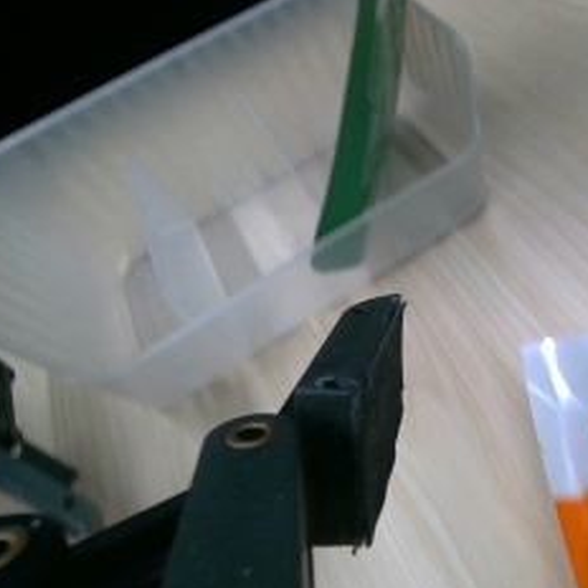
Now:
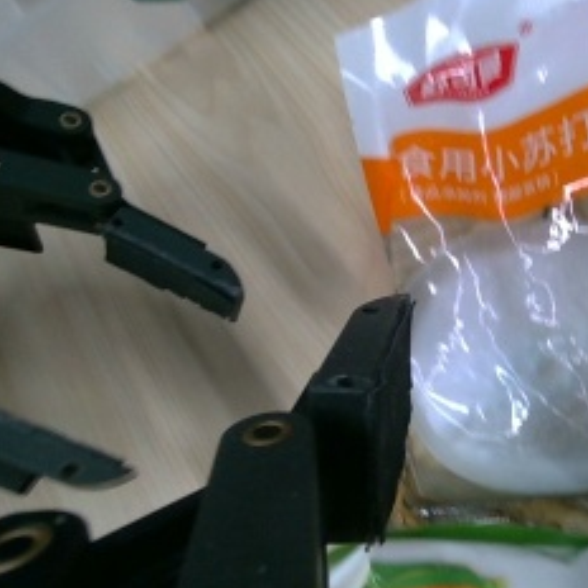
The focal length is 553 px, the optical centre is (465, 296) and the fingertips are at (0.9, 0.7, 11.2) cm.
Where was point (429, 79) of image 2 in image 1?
out of view
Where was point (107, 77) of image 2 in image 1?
[278, 329]
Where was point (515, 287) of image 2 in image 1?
out of view
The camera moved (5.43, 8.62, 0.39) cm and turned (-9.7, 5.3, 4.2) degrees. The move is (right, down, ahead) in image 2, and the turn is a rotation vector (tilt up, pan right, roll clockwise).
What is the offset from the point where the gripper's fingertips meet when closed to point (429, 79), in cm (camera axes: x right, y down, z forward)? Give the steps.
Match in image 1: out of view, so can't triangulate
Estimated depth ≈ 20.9 cm
Right of the camera = (x - centre x) × depth / focal length = (429 - 465) × 20.9 / 553 = -1.4 cm
Down from the camera = (y - centre y) × depth / focal length = (79 - 296) × 20.9 / 553 = -8.2 cm
From the fingertips = (right, down, depth) - fingertips = (-1.4, -8.2, 20.9) - (0.9, 0.7, 11.2) = (-2.3, -8.9, 9.7) cm
Between the fingers? no
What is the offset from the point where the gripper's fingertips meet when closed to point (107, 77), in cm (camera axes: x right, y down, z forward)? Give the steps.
Match in image 1: (278, 329)
Lens distortion: small
Corrected for the turn = (278, 329) rotated by (9.7, -5.3, -4.2) degrees = (218, 251)
Parallax in y = 251 - 77 = 174 px
Pixels from centre = 251 - 296 = -45 px
Depth = (focal length × move down - pixels from centre × move ahead) / parallax = (553 × 8.62 - (-45) × 0.39) / 174 = (4766.86 - (-17.55)) / 174 = 4784.41 / 174 = 27.5 cm
Right of the camera ≈ -18.0 cm
Down from the camera ≈ -11.0 cm
From the fingertips = (right, down, depth) - fingertips = (-18.0, -11.0, 27.5) - (0.9, 0.7, 11.2) = (-18.9, -11.7, 16.3) cm
Between the fingers? no
